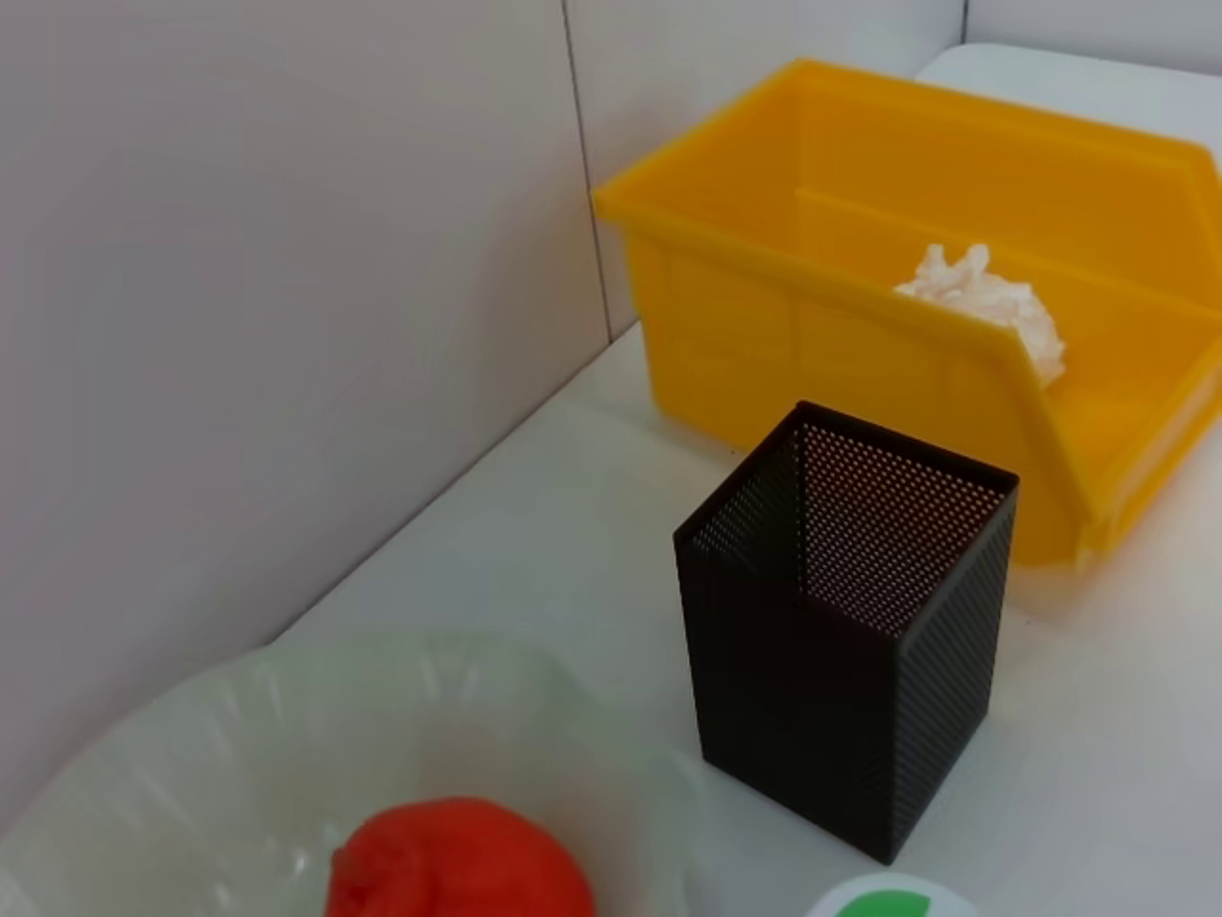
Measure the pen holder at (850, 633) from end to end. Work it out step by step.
True size ~ 12.9 cm
Opposite edges: (739, 781), (933, 445)
Apparent size = sqrt((933 - 739)**2 + (781 - 445)**2) = 388 px
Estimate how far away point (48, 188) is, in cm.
33.5
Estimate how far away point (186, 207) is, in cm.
37.3
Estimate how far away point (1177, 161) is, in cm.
43.2
